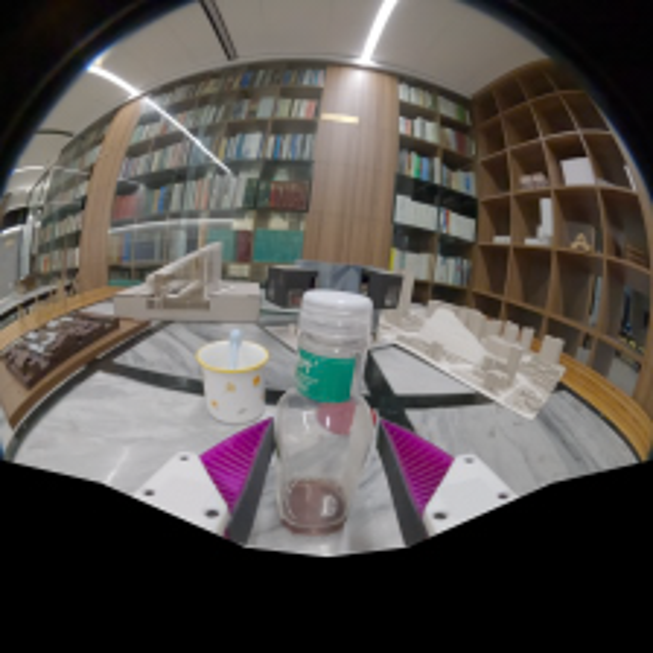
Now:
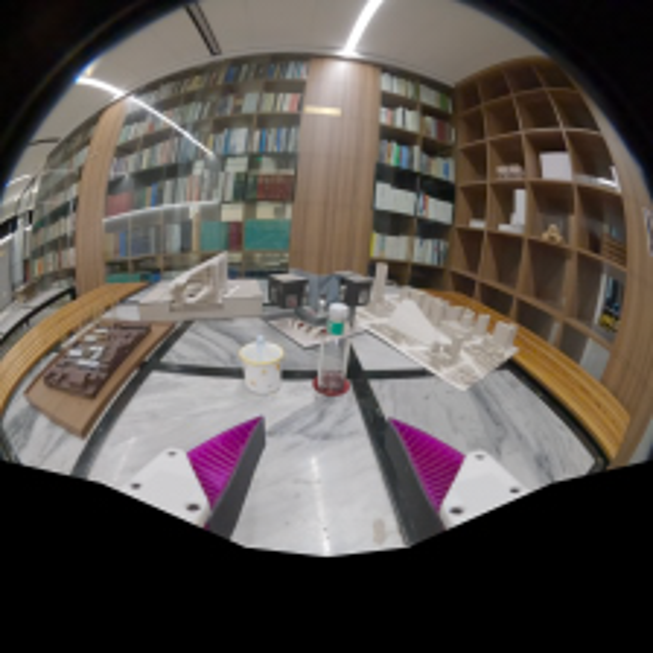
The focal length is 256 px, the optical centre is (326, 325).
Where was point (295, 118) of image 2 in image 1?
[312, 124]
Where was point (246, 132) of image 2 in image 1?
[260, 138]
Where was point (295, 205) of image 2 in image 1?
[310, 215]
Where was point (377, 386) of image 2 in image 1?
[419, 419]
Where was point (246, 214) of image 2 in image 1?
[257, 223]
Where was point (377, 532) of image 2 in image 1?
out of view
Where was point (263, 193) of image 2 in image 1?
[276, 201]
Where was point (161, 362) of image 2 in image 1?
[114, 362]
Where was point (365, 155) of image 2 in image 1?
[384, 166]
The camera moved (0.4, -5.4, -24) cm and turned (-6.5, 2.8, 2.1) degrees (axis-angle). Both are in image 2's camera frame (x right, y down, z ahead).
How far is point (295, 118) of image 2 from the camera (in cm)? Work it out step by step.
In image 1: (312, 124)
Lens distortion: too large to triangulate
Depth by eye: about 184.7 cm
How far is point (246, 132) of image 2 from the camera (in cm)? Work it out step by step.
In image 1: (260, 138)
Lens distortion: too large to triangulate
Depth by eye: about 181.5 cm
